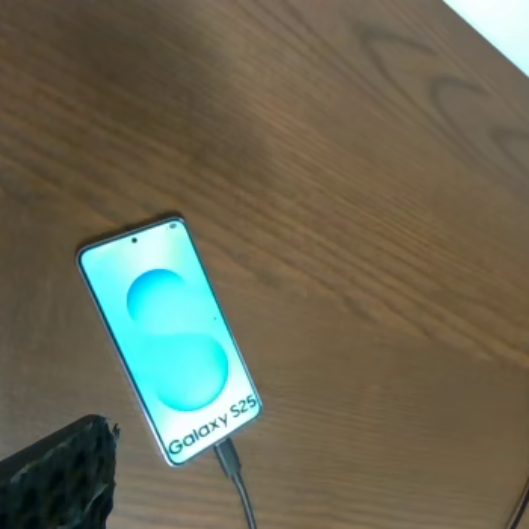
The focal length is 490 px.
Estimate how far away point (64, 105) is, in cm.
29.0
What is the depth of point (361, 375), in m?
0.403
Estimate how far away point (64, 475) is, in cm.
7.9
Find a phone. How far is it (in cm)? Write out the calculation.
Position in the image: (141, 266)
Edges: (127, 233), (217, 441)
Size in the image = √((217 - 127)² + (441 - 233)²) = 227 px
True size ≈ 14.3 cm
Depth = focal length · true size / size in the image = 490 · 14.3 / 227 = 30.9 cm
